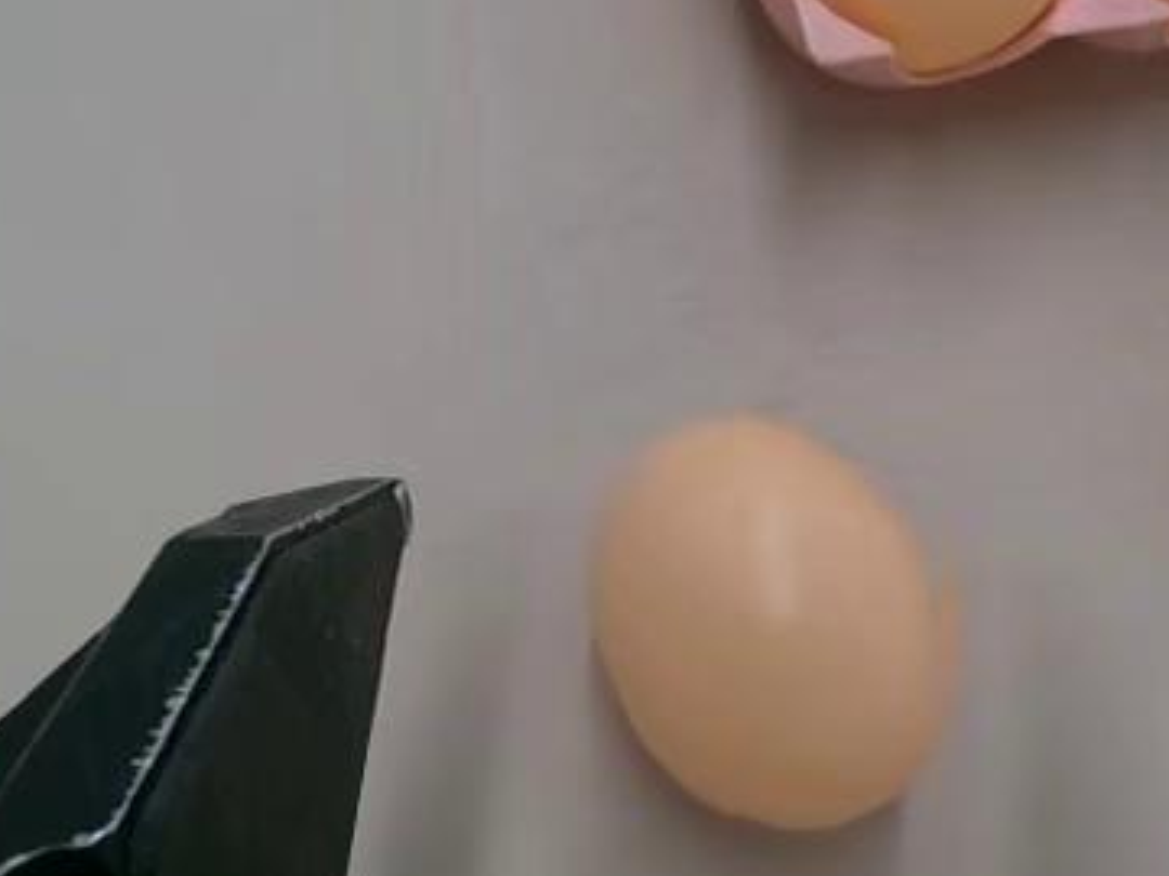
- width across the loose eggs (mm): 36
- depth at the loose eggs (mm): 126
